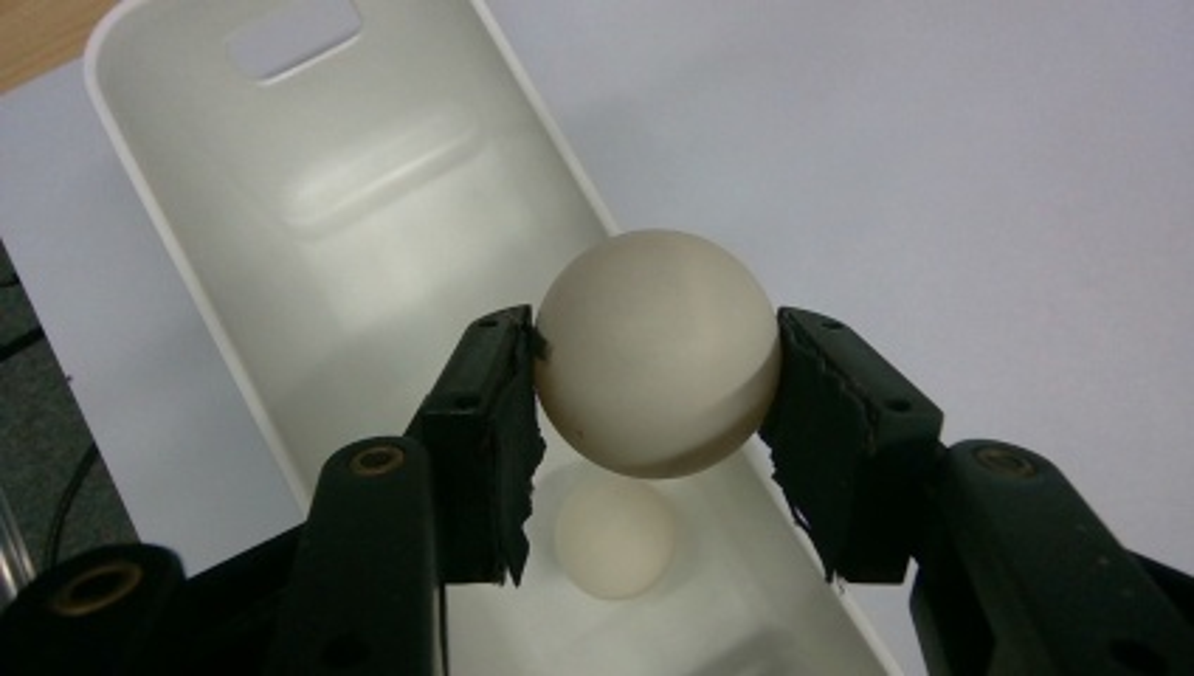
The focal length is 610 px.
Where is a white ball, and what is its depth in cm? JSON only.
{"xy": [615, 522], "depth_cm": 20.5}
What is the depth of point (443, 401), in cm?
7.7
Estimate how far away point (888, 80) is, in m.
0.257
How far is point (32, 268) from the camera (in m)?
0.244
